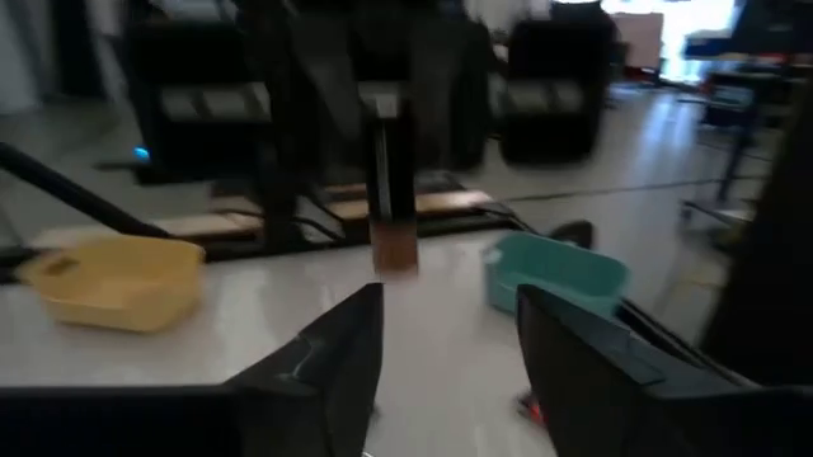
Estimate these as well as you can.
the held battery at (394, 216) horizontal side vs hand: Left.
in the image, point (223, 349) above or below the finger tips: Below.
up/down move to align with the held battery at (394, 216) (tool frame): 2.2 cm up.
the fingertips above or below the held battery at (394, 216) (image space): Below.
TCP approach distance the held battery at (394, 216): 0.5 cm.
